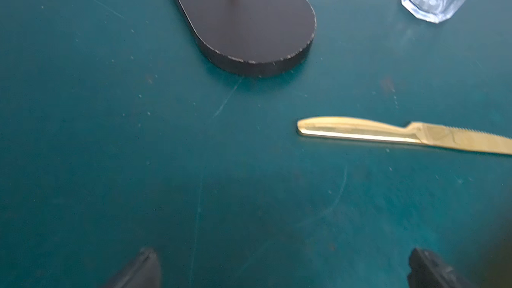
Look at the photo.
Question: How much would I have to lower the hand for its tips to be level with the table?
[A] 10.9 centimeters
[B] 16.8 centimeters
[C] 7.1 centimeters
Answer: [C] 7.1 centimeters

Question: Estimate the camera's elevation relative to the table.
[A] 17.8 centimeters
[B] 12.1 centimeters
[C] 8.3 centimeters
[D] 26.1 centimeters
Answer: [A] 17.8 centimeters

